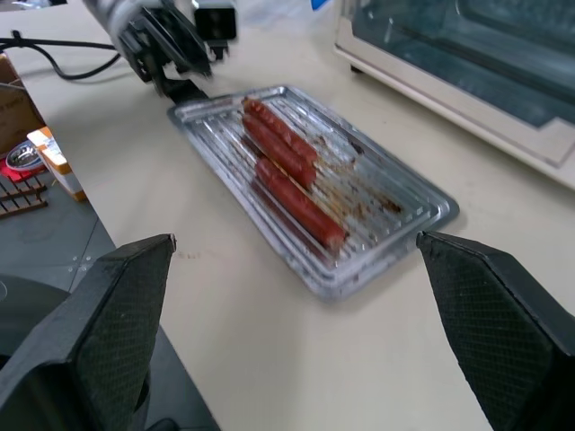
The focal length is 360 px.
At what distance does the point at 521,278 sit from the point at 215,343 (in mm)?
186

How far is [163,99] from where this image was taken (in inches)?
15.19

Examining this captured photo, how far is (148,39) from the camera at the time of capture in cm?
30.4

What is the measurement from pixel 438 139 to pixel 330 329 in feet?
0.81

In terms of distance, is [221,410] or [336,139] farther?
[336,139]

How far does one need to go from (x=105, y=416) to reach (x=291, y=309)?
7.00 inches

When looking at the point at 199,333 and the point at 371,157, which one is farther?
the point at 371,157

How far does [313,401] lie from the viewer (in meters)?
0.20

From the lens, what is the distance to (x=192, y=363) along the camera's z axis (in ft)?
0.68

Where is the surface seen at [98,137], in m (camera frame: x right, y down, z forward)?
(-0.174, -0.073, 0.332)

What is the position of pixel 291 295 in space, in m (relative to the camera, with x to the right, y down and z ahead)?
(0.006, 0.055, 0.240)

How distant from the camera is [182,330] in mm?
223

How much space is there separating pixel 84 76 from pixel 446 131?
412 mm

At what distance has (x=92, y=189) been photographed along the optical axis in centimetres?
28.9

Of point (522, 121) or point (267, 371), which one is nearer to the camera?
point (267, 371)

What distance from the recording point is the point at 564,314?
61 millimetres

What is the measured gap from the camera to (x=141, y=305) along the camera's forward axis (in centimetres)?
7.9

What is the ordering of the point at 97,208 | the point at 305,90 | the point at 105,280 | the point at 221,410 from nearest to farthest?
the point at 105,280, the point at 221,410, the point at 97,208, the point at 305,90

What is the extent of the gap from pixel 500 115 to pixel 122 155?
1.139ft

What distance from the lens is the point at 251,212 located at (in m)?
0.26

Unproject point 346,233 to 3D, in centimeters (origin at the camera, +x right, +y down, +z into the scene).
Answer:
(4.6, 1.3, 25.5)

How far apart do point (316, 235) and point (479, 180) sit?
189 mm

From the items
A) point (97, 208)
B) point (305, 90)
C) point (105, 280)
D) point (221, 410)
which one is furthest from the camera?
point (305, 90)
